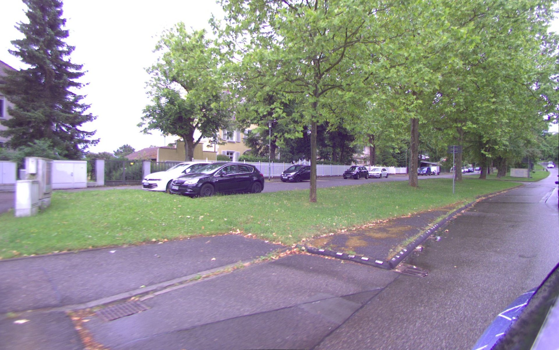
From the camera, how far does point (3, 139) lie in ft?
63.0

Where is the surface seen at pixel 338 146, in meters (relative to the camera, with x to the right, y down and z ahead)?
(9.71, -3.78, 44.95)

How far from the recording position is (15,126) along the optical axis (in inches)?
684

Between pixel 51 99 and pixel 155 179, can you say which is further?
pixel 51 99

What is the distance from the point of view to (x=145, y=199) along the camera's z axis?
31.7 ft

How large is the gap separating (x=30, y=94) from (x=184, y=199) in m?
14.5

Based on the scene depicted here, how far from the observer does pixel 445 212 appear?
10296 mm

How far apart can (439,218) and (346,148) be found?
146 ft

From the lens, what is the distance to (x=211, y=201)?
975 cm

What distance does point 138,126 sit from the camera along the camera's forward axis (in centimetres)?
2261

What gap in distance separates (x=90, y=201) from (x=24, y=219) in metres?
2.63

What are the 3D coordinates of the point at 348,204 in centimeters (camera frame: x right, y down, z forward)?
(273, 117, 1081)

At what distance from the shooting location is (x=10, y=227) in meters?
6.09

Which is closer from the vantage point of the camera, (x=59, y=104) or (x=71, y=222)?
(x=71, y=222)

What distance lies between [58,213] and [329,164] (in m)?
34.3

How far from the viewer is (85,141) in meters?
18.7

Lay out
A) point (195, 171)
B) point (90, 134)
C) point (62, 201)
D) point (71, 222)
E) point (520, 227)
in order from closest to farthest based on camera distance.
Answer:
point (71, 222)
point (520, 227)
point (62, 201)
point (195, 171)
point (90, 134)

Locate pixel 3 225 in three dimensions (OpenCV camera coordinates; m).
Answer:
(-5.91, 1.11, 6.28)

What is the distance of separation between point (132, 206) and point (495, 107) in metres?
17.7

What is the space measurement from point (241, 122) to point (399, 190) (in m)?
19.9

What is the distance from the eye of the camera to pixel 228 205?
936 cm

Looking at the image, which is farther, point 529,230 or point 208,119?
point 208,119

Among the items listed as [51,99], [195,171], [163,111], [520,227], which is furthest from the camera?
[163,111]
